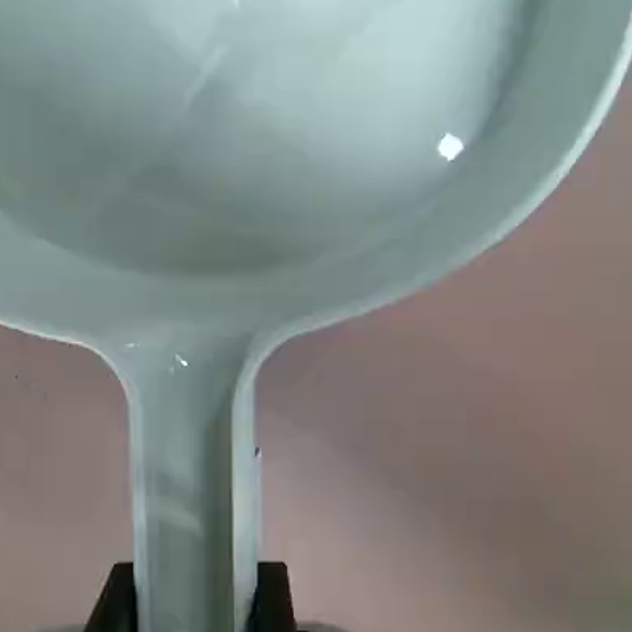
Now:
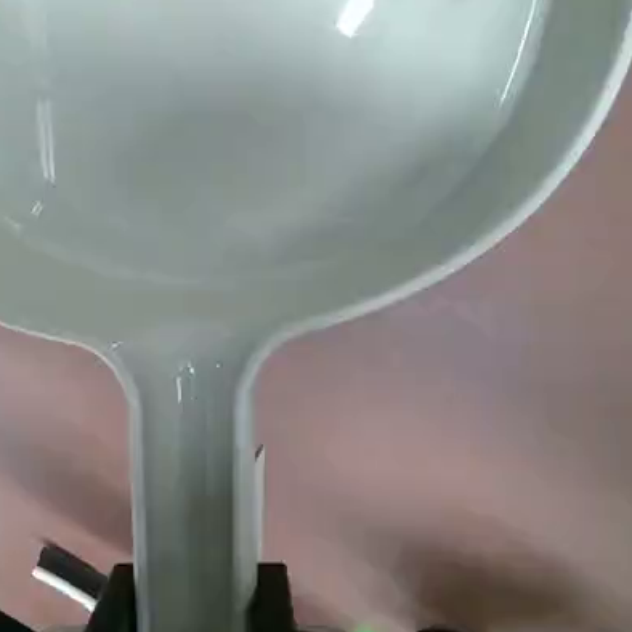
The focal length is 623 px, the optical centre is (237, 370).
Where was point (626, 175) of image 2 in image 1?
[567, 300]
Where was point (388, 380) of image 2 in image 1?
[314, 503]
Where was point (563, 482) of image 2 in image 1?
[481, 615]
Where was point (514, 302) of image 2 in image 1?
[454, 419]
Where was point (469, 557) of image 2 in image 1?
out of view
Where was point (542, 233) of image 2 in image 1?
[489, 350]
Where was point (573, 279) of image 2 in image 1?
[512, 398]
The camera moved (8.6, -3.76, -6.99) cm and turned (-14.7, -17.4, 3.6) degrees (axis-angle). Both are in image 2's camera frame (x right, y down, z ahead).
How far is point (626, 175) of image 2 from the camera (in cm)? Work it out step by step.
Match in image 1: (567, 300)
Lens distortion: small
Corrected for the turn = (567, 300) rotated by (14.7, 17.4, -3.6) degrees = (900, 48)
Shift in x = 900 - 626 = 274 px
Pixels from centre = 900 - 237 = 663 px
Depth = (focal length * move right - pixels from centre * move ahead) / shift = (623 * 8.6 - 663 * (-6.99)) / 274 = (5357.8 - (-4634.37)) / 274 = 9992.17 / 274 = 36.5 cm
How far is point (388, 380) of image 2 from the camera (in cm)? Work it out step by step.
Match in image 1: (314, 503)
Lens distortion: small
Corrected for the turn = (314, 503) rotated by (14.7, 17.4, -3.6) degrees = (521, 333)
Shift in x = 521 - 388 = 133 px
Pixels from centre = 521 - 237 = 284 px
Depth = (focal length * move right - pixels from centre * move ahead) / shift = (623 * 8.6 - 284 * (-6.99)) / 133 = (5357.8 - (-1985.16)) / 133 = 7342.96 / 133 = 55.2 cm
